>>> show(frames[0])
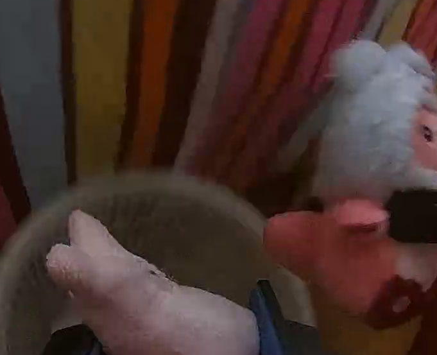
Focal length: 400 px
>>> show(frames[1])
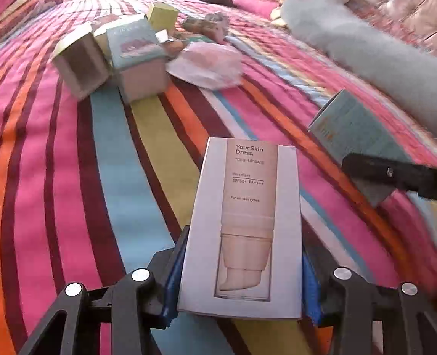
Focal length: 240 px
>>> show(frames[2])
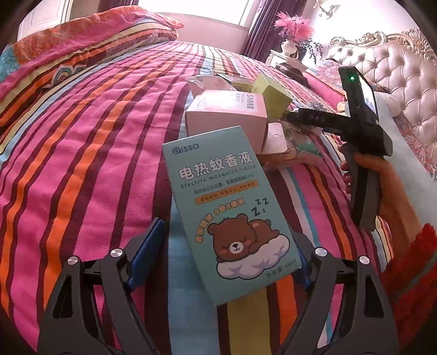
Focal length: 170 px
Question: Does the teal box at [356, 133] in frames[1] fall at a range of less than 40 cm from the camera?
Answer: Yes

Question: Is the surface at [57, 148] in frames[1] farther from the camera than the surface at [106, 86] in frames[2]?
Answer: No

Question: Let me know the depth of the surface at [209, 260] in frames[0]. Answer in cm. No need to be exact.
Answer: 35 cm

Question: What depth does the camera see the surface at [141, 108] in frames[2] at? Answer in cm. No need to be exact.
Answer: 19 cm

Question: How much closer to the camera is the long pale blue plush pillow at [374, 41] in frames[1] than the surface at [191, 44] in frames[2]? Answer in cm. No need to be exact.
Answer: 29 cm

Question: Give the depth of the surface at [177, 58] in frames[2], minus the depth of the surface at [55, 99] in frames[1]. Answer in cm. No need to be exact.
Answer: 22 cm

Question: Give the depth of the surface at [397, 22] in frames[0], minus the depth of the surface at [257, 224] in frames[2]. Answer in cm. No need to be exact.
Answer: 23 cm

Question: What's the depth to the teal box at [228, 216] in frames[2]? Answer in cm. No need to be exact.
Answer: 8 cm

